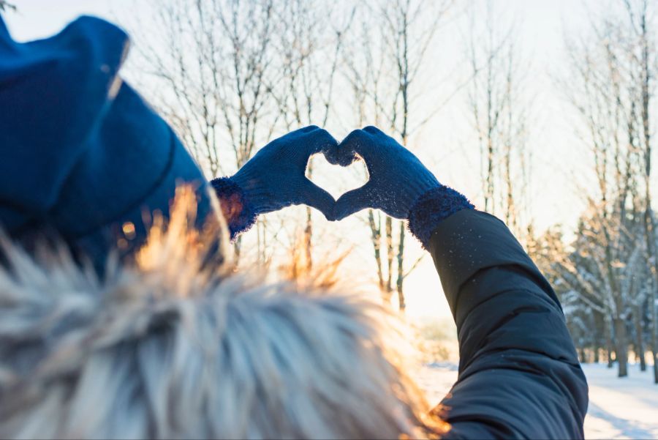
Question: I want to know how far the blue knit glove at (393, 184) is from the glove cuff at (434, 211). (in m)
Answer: Approx. 0.13 meters.

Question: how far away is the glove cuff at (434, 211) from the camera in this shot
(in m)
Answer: Approx. 1.00 meters.

